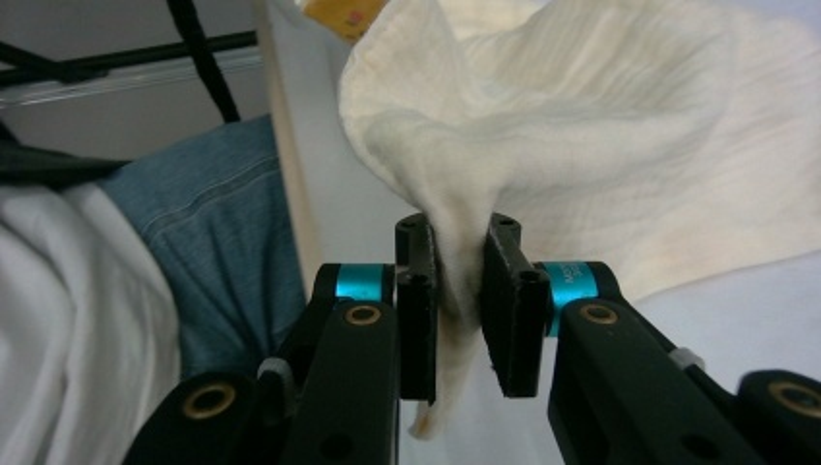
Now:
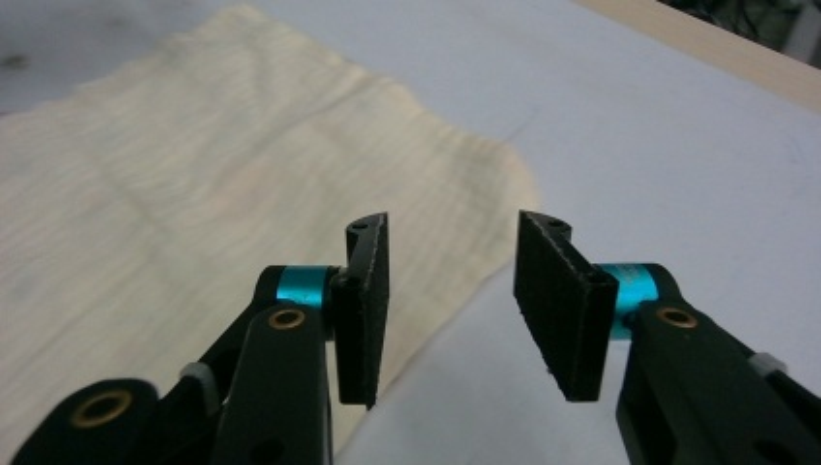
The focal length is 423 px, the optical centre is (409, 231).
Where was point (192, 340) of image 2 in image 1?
[729, 259]
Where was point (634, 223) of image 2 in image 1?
out of view
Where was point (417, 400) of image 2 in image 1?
out of view
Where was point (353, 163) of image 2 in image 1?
out of view
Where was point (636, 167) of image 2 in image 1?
out of view
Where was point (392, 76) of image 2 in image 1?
out of view
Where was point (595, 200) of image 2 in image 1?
out of view
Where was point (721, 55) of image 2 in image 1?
out of view
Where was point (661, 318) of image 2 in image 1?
on the gripper
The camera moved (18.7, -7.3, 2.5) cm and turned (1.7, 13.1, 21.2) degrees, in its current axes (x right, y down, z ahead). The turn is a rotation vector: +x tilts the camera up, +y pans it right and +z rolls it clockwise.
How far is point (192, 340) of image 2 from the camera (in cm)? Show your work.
Match in image 1: (729, 259)
Lens distortion: small
With the camera's turn undone = (729, 259) rotated by (-1.7, -13.1, -21.2) degrees = (591, 181)
Parallax in x = 591 - 192 = 399 px
Pixels from centre = 591 - 409 = 182 px
Depth = (focal length × move right - pixels from centre × move ahead) / parallax = (423 × 18.7 - 182 × 2.5) / 399 = (7910.1 - 455) / 399 = 7455.1 / 399 = 18.7 cm
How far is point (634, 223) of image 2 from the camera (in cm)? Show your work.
Match in image 1: out of view, so can't triangulate
Depth ≈ 20.9 cm
